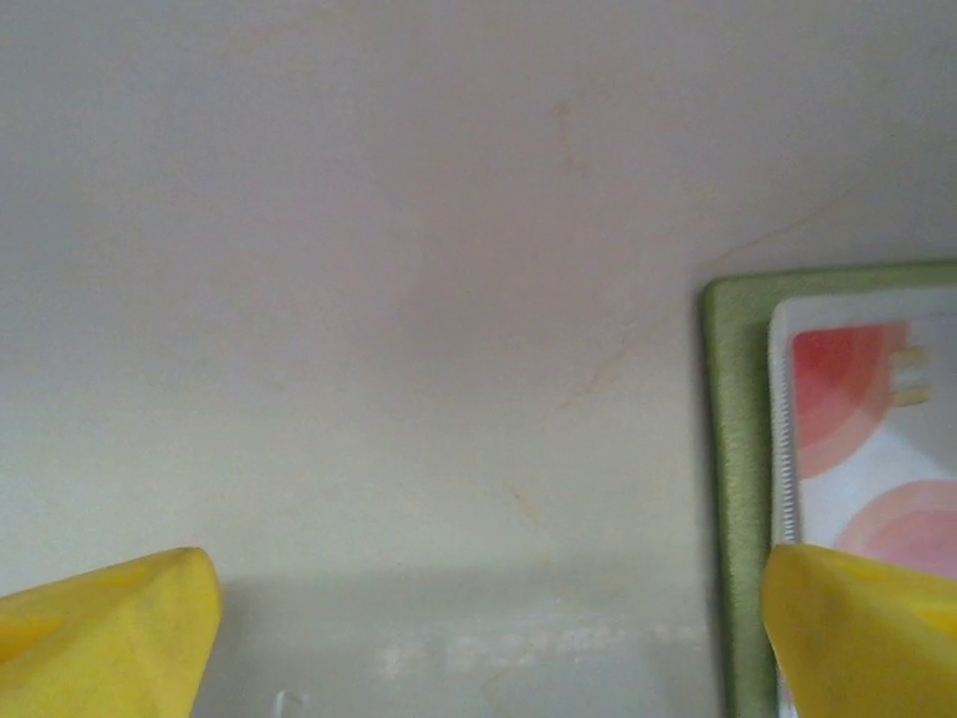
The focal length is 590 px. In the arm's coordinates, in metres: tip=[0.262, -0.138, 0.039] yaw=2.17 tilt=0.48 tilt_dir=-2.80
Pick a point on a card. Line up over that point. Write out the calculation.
Card: at (875, 436)
Where the gripper would land: (472, 532)
Error right in the picture ≈ 0.088 m
Error up in the picture ≈ 0.017 m
Picture right, in the arm's axes = (cos(yaw), sin(yaw)) = (cos(2.17), sin(2.17)) = (-0.564, 0.826)
Picture up, in the arm's axes = (-sin(yaw), cos(yaw)) = (-0.826, -0.564)
Move = error right × picture right + error up × picture up = 0.088 × (-0.564, 0.826) + 0.017 × (-0.826, -0.564) = (-0.064, 0.063) m
Goal = tip + move = (0.262, -0.138) + (-0.064, 0.063) = (0.198, -0.075) m
Distance to move = √((-0.064)² + 0.063²) = 0.090 m
Lined up to begin with (within 0.02 m)? 0.090 ≥ 0.02, so no
